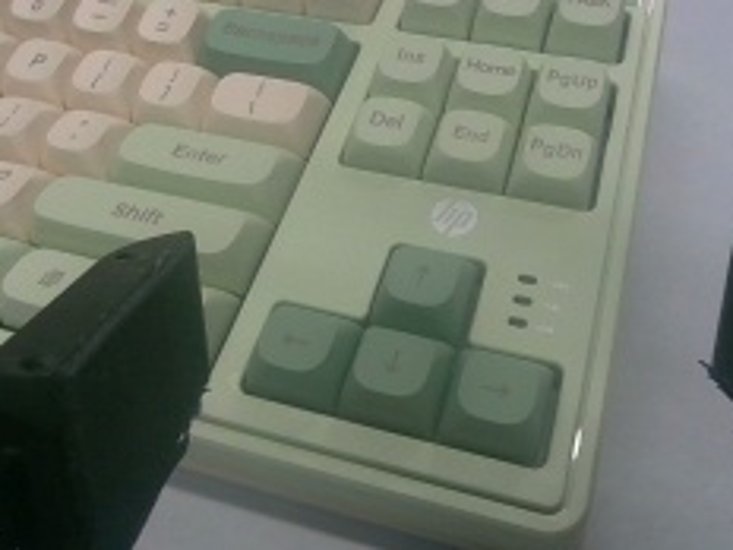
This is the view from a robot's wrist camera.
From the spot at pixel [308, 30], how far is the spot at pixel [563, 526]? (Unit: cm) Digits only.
12.6
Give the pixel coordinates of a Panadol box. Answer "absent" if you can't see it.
absent
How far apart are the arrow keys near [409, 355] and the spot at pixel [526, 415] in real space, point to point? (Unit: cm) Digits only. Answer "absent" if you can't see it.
2.3
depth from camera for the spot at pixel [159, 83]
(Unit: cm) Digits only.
16.9
